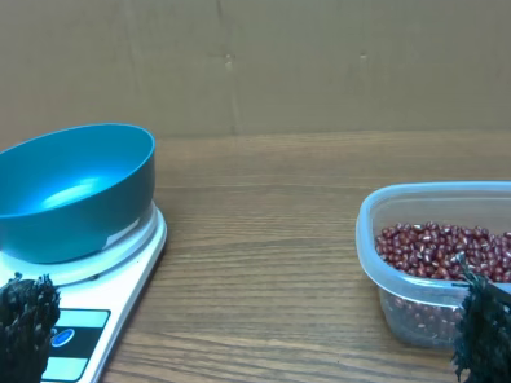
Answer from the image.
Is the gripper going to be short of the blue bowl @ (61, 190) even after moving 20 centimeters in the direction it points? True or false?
True.
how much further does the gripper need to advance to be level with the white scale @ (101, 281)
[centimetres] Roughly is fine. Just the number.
19
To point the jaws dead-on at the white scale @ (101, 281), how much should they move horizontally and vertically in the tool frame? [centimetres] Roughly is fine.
left by 13, then down by 17
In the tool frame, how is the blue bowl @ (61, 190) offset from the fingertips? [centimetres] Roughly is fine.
left by 21, then down by 15, then forward by 31
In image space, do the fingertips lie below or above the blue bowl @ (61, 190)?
Below.
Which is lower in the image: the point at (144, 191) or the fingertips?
The fingertips.
